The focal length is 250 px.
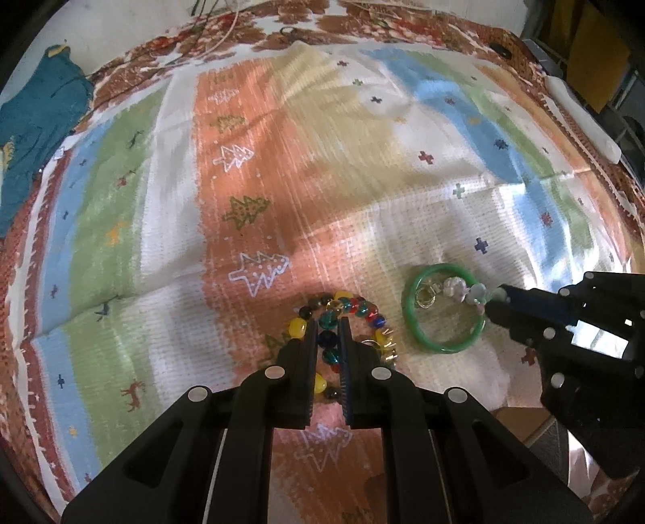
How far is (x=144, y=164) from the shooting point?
8.51 inches

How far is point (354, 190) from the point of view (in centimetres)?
20.1

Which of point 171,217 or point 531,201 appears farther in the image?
point 531,201

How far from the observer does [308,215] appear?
0.19 m

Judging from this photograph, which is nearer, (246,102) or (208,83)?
(246,102)

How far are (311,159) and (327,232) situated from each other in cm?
8.9

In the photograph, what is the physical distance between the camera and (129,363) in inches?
5.54

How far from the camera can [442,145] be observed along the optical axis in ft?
0.79

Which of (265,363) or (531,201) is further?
(531,201)

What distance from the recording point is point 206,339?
15.7 cm

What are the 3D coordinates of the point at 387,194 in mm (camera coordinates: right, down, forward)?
(50, -58, 192)

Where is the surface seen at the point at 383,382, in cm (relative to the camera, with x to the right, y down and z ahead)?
(1.7, 3.6, 6.9)

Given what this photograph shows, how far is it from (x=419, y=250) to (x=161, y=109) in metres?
0.40

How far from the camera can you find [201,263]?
171mm

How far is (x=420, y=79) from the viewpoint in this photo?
1.015 feet

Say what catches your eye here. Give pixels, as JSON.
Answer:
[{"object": "beaded bracelet", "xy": [328, 338]}]

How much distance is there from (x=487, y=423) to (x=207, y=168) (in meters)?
0.27

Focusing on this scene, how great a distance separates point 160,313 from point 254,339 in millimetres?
77
